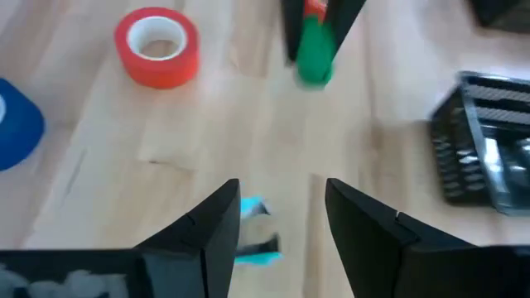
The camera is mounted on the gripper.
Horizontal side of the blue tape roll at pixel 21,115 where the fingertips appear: right
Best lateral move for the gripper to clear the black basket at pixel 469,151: left.
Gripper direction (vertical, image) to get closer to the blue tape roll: up.
